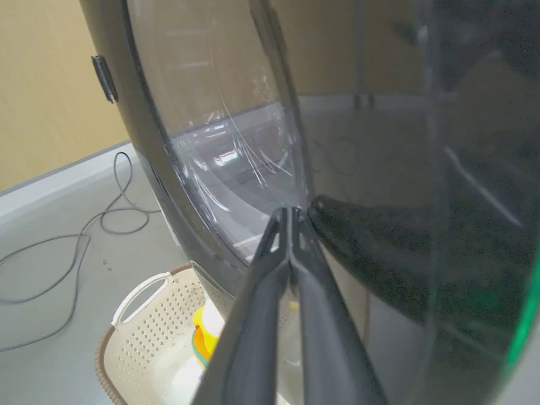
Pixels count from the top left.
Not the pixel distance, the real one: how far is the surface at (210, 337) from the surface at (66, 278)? The distance is about 49.3 cm.
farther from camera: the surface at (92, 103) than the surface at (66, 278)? yes
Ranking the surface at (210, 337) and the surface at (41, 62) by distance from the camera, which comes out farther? The surface at (41, 62).
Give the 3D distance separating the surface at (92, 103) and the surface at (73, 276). Just about 57.9 cm.
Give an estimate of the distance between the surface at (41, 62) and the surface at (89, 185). ~40.8 cm
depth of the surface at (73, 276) 72.0 cm, roughly.
